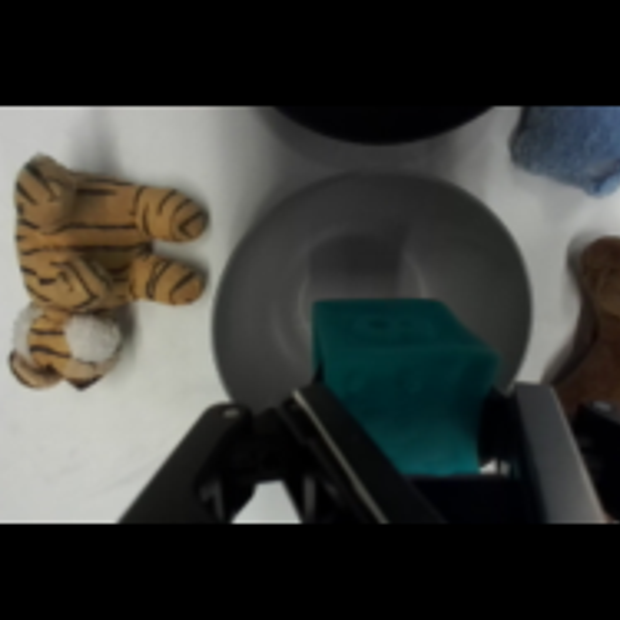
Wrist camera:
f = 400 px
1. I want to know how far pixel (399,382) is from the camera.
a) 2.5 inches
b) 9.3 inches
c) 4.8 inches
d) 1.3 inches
c
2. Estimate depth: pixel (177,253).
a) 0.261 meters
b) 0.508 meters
a
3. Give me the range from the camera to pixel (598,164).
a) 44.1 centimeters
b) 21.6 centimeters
b
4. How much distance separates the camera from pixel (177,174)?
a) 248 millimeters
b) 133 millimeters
a
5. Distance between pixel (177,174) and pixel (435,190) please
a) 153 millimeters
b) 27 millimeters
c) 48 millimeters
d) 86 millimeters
a
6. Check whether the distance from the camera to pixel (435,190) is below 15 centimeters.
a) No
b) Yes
a
